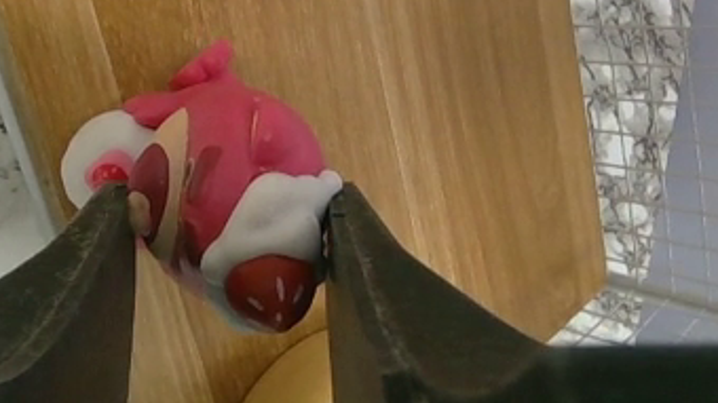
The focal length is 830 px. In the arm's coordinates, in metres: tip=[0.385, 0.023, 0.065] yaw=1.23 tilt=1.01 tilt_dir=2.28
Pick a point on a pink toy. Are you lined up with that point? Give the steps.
Pink toy: pixel (227, 174)
Where the gripper would land if lowered vertically: (233, 204)
Gap right in the image: about -0.008 m
Gap up in the image: about 0.008 m
Image right, in the arm's axes = (cos(yaw), sin(yaw)) = (cos(1.23), sin(1.23)) = (0.334, 0.942)
Image up, in the arm's axes = (-sin(yaw), cos(yaw)) = (-0.942, 0.334)
Move = gap right * image right + gap up * image up = -0.008 * (0.334, 0.942) + 0.008 * (-0.942, 0.334) = (-0.010, -0.005) m
Target = tip + move = (0.385, 0.023) + (-0.010, -0.005) = (0.375, 0.018) m
Distance to move = sqrt((-0.010)^2 + (-0.005)^2) = 0.011 m
Lined up (within 0.02 m)? 0.011 < 0.02, so yes
